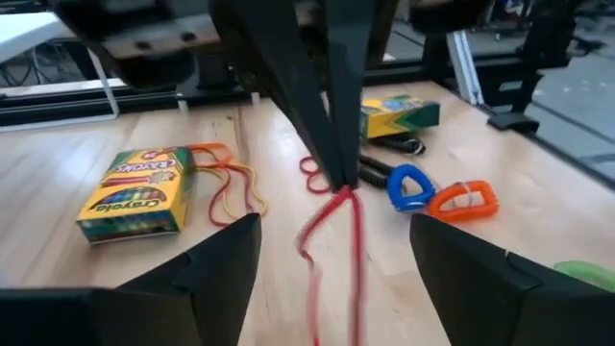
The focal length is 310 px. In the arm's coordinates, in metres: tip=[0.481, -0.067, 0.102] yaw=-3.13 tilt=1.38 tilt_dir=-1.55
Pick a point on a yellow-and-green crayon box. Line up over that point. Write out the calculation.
Yellow-and-green crayon box: pixel (135, 207)
Spot straight below the gripper: below the image
Error right in the image ≈ -0.154 m
Error up in the image ≈ 0.113 m
Image right, in the arm's axes = (cos(yaw), sin(yaw)) = (cos(-3.13), sin(-3.13)) = (-1.000, -0.012)
Image up, in the arm's axes = (-sin(yaw), cos(yaw)) = (0.012, -1.000)
Move = error right · image right + error up · image up = -0.154 · (-1.000, -0.012) + 0.113 · (0.012, -1.000) = (0.155, -0.111) m
Target = tip + move = (0.481, -0.067) + (0.155, -0.111) = (0.636, -0.178) m
Length of the move = √(0.155² + (-0.111)²) = 0.191 m
Lined up before the move (within 0.02 m)? 0.191 ≥ 0.02, so no
